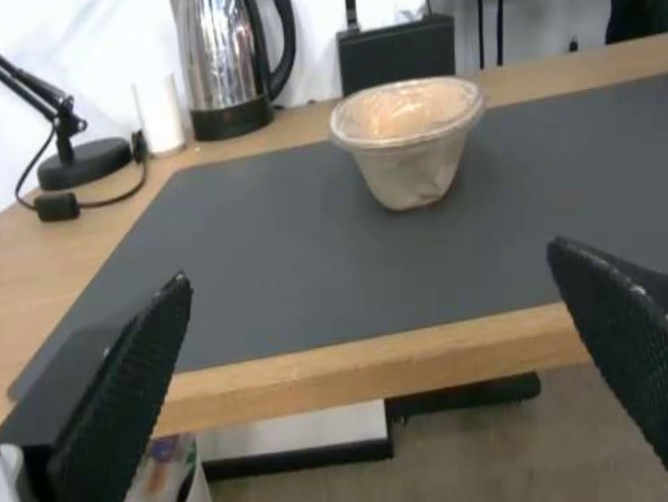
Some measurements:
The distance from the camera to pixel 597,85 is sixty-four centimetres.
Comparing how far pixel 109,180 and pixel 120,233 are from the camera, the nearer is pixel 120,233.
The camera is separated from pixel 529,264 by thirty-one centimetres.
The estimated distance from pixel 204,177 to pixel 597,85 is fifty-nine centimetres.
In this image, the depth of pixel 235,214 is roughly forty-seven centimetres.
